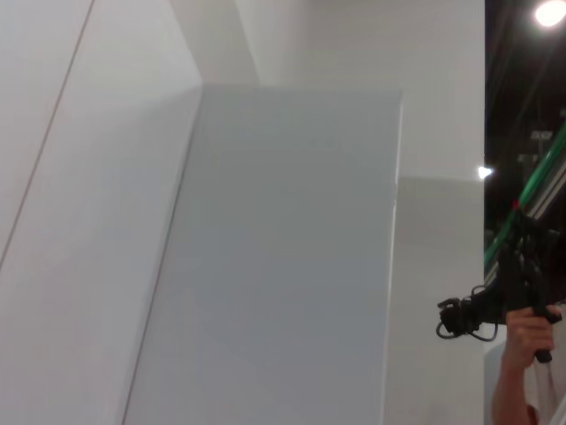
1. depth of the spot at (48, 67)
0.63 metres
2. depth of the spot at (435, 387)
1.92 metres
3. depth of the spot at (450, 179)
2.22 metres
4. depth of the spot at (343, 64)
2.49 metres
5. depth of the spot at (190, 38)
1.21 metres
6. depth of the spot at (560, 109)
4.16 metres
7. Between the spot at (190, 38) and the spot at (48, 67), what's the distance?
0.62 metres
